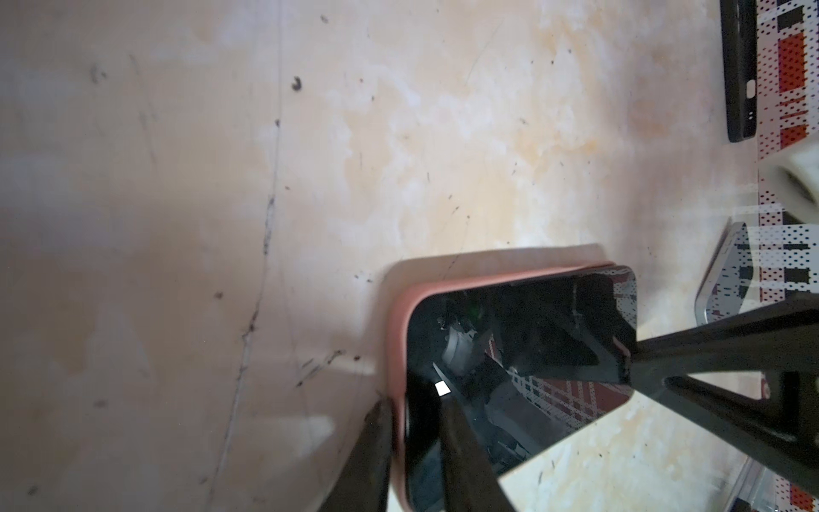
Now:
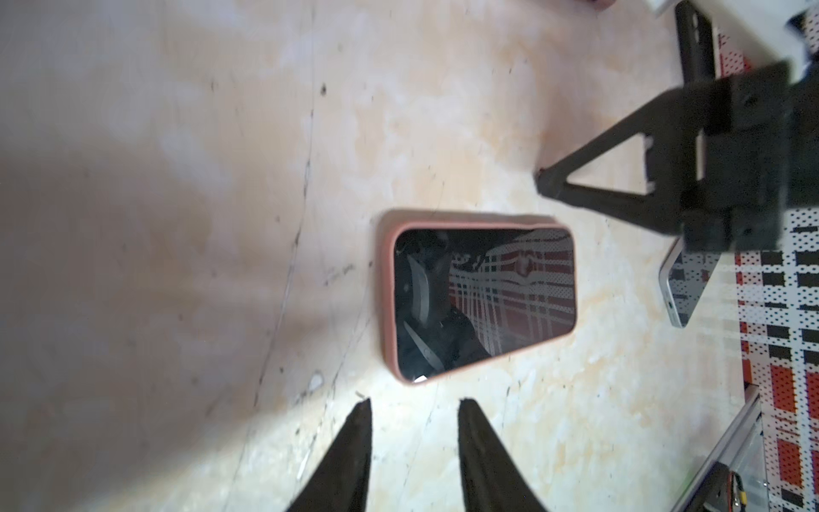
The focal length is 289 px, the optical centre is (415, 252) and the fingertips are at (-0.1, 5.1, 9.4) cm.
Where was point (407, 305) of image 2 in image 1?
[429, 408]
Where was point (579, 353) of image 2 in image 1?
[616, 411]
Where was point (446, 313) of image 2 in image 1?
[477, 409]
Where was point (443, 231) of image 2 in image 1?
[471, 292]
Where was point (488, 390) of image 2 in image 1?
[519, 481]
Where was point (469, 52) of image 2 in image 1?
[503, 34]
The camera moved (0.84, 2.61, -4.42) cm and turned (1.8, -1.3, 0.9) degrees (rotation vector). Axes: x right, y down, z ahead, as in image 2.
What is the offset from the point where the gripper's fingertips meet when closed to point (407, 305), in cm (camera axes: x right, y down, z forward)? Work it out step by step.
Same point in image 1: (429, 408)
Lens distortion: small
With the camera's turn undone = (429, 408) rotated by (-1.8, 1.3, -0.9) degrees = (438, 420)
Shift in y = 420 − 305 = 115 px
Pixels from centre = 420 − 252 = 168 px
Depth = (focal length × move down − pixels from centre × move ahead) ÷ shift = (289 × 2.61 − 168 × (-4.42)) ÷ 115 = (754.29 − (-742.56)) ÷ 115 = 1496.85 ÷ 115 = 13.0 cm
Right of the camera ≈ -0.4 cm
Down from the camera ≈ 2.2 cm
From the fingertips = (right, down, depth) − fingertips = (-0.4, 2.2, 13.0) − (-0.1, 5.1, 9.4) = (-0.3, -2.9, 3.6) cm
Is that point where the fingertips would close? no
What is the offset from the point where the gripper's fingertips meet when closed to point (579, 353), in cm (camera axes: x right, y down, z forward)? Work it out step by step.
Same point in image 1: (616, 411)
Lens distortion: small
With the camera's turn undone = (616, 411) rotated by (-1.8, 1.3, -0.9) degrees = (632, 422)
Shift in y = 422 − 353 = 69 px
Pixels from centre = 422 − 252 = 170 px
Depth = (focal length × move down − pixels from centre × move ahead) ÷ shift = (289 × 2.61 − 170 × (-4.42)) ÷ 69 = (754.29 − (-751.4)) ÷ 69 = 1505.69 ÷ 69 = 21.8 cm
Right of the camera ≈ 12.4 cm
Down from the camera ≈ 7.0 cm
From the fingertips = (right, down, depth) − fingertips = (12.4, 7.0, 21.8) − (-0.1, 5.1, 9.4) = (12.5, 1.9, 12.4) cm
Is that point where the fingertips would close? no
